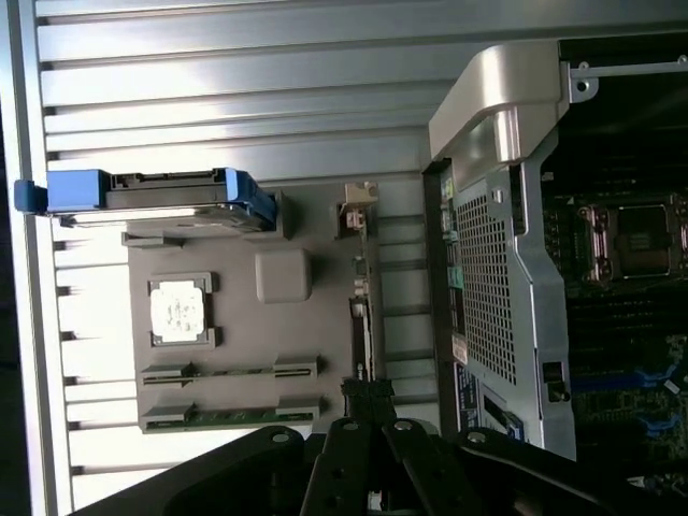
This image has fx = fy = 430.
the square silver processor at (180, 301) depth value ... 34.9 centimeters
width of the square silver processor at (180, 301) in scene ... 4.7 centimeters
